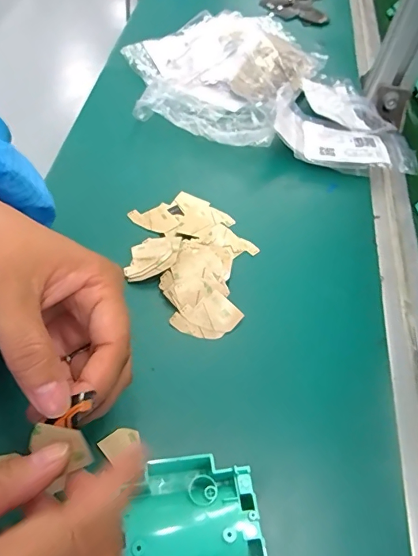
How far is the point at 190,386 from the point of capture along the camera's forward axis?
0.983 ft

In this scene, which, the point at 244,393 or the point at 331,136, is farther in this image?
the point at 331,136

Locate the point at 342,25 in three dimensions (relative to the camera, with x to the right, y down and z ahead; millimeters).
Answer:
(184, -350, 631)

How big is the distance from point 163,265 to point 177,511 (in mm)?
177

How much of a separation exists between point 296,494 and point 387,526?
0.053 meters

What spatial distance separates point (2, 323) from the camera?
0.183m

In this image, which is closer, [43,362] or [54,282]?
[43,362]

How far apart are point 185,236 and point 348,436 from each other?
0.629 ft

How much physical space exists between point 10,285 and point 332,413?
21.8 centimetres

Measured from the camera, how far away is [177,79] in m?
0.505

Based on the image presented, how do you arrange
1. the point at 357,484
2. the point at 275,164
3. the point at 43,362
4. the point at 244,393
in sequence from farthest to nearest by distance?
the point at 275,164, the point at 244,393, the point at 357,484, the point at 43,362

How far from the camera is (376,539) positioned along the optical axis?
9.67 inches

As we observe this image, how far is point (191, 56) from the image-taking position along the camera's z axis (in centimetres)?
51.1

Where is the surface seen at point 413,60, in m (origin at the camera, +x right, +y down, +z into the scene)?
(0.202, -0.215, 0.452)

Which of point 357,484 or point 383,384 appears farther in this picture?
point 383,384

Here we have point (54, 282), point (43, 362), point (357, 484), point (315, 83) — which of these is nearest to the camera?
point (43, 362)

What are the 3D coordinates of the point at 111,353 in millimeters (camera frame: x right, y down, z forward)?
(-46, 36, 202)

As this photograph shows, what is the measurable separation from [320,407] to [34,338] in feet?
0.650

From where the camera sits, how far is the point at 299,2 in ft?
2.132

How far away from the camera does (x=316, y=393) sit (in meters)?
0.302

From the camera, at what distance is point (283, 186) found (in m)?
0.425

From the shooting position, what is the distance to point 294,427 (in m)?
0.287

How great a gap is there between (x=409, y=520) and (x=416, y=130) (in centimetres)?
42.7
